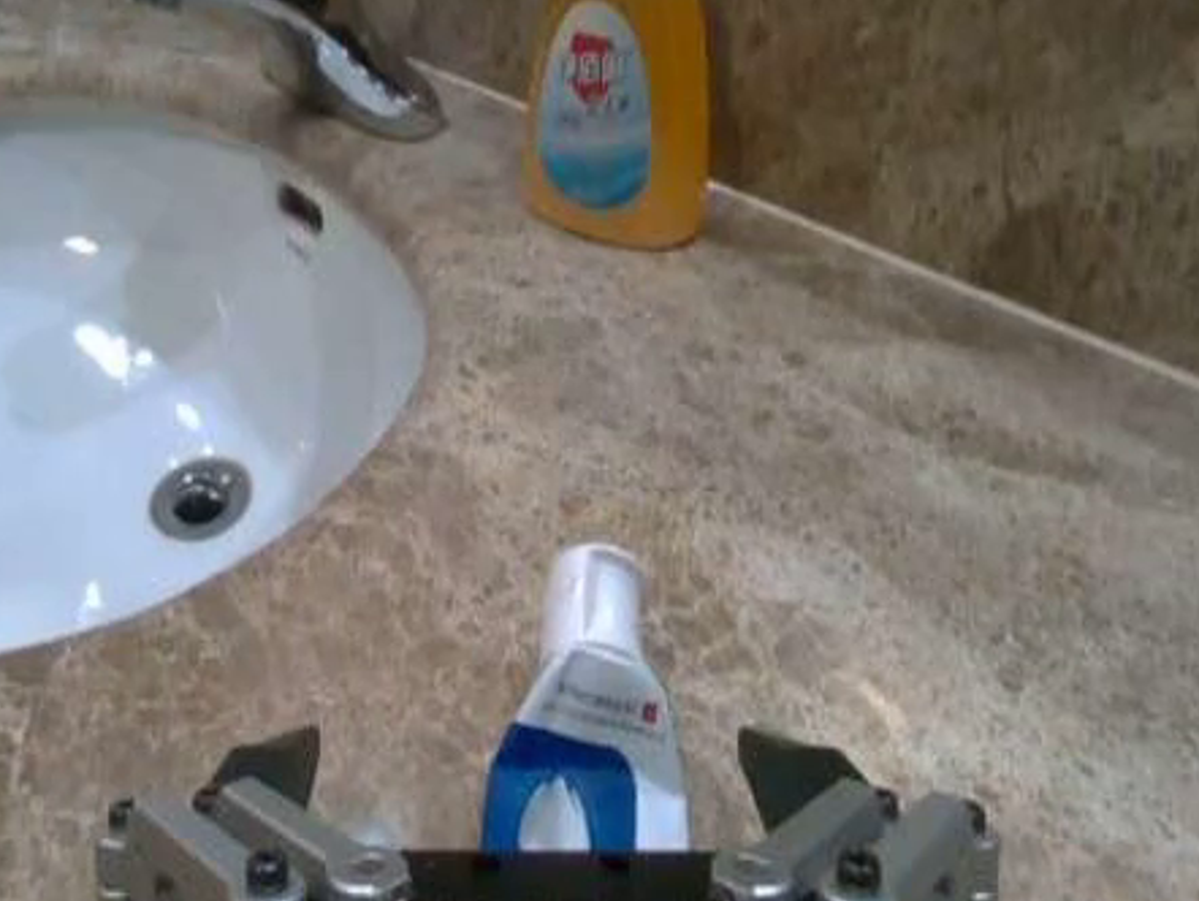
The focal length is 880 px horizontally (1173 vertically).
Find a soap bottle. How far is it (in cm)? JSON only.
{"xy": [619, 82], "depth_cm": 39.7}
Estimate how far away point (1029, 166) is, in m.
0.36
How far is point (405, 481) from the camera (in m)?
0.31
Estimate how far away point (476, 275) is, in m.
0.41
